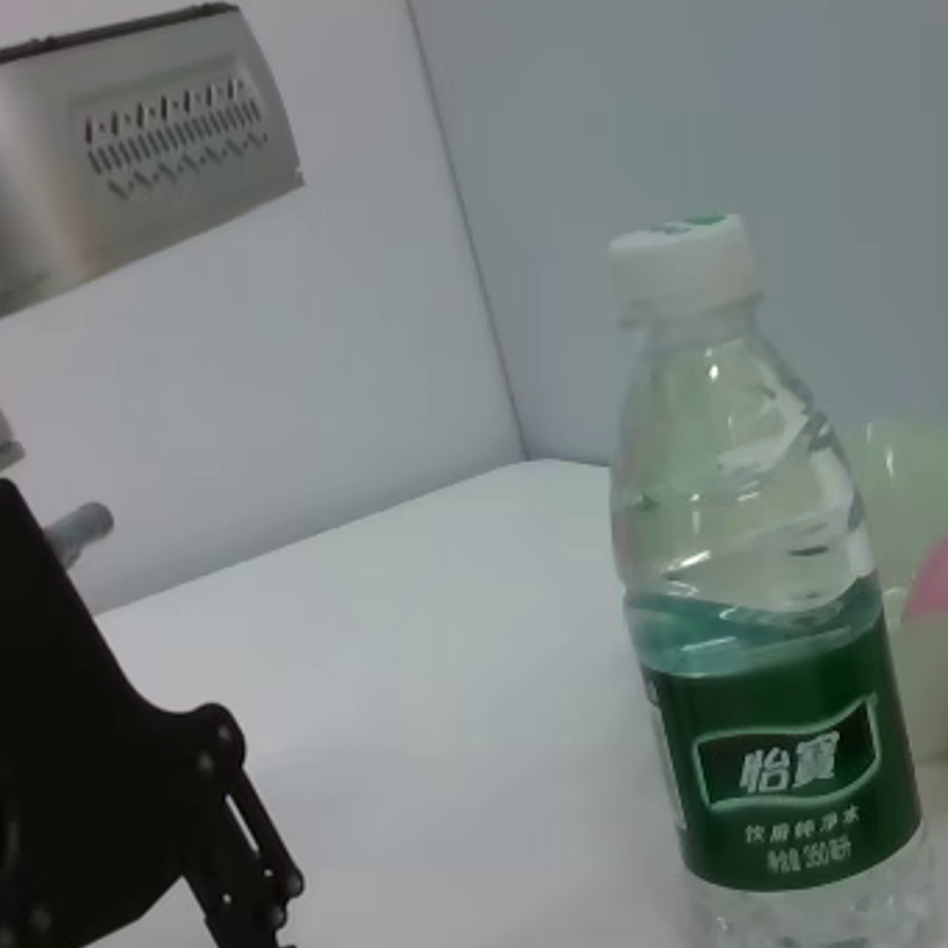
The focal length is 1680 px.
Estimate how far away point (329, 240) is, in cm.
91.3
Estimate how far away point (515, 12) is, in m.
0.841
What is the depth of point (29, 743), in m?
0.339
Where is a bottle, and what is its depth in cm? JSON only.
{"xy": [740, 535], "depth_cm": 36.5}
